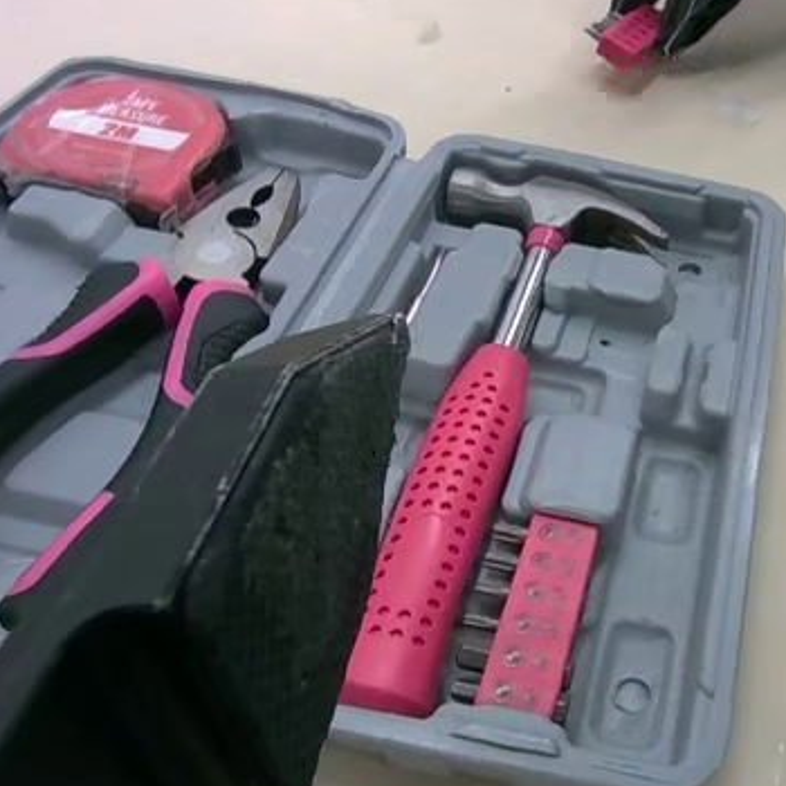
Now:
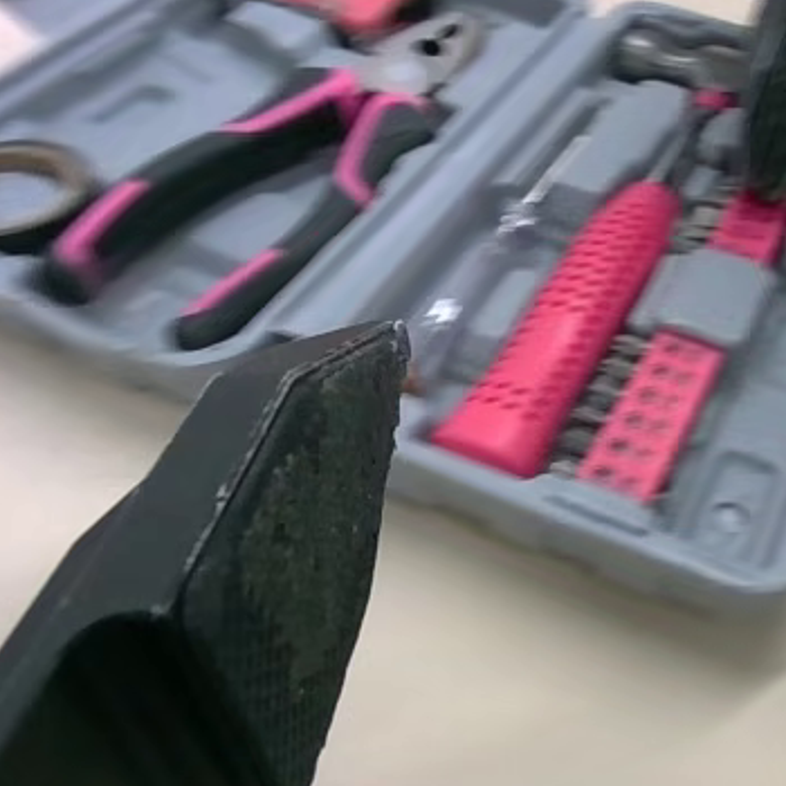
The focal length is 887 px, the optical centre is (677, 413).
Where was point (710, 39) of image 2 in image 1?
[535, 169]
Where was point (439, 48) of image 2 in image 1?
[255, 216]
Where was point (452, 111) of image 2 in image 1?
[280, 291]
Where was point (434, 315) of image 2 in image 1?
hidden
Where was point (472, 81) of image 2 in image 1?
[297, 252]
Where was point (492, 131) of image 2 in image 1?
[328, 310]
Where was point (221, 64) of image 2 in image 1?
[10, 261]
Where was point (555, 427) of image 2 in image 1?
[444, 646]
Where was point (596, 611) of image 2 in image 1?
out of view
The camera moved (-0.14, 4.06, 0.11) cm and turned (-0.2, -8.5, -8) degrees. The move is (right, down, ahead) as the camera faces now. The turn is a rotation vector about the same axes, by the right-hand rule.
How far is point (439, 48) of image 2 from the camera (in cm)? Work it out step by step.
Match in image 1: (255, 216)
Lens distortion: small
With the camera's turn undone = (255, 216) rotated by (0.2, 8.5, 8) degrees = (435, 178)
Disparity in y = 178 - 48 = 130 px
Pixels from centre = 178 - 413 = -235 px
Depth = (focal length × move down - pixels from centre × move ahead) / disparity = (887 × 4.06 - (-235) × 0.11) / 130 = (3601.22 - (-25.85)) / 130 = 3627.07 / 130 = 27.9 cm
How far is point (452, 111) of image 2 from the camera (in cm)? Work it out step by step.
Match in image 1: (280, 291)
Lens distortion: small
With the camera's turn undone = (280, 291) rotated by (0.2, 8.5, 8) degrees = (448, 252)
Disparity in y = 252 - 111 = 141 px
Pixels from centre = 252 - 413 = -161 px
Depth = (focal length × move down - pixels from centre × move ahead) / disparity = (887 × 4.06 - (-161) × 0.11) / 141 = (3601.22 - (-17.71)) / 141 = 3618.93 / 141 = 25.7 cm
